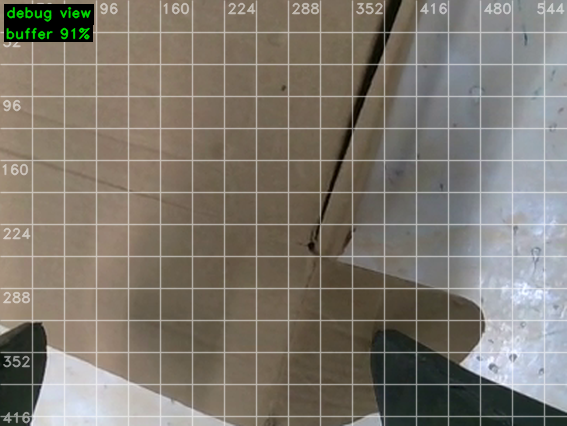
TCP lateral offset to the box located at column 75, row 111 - 3.6 centimetres left
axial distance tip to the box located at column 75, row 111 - 5.6 centimetres
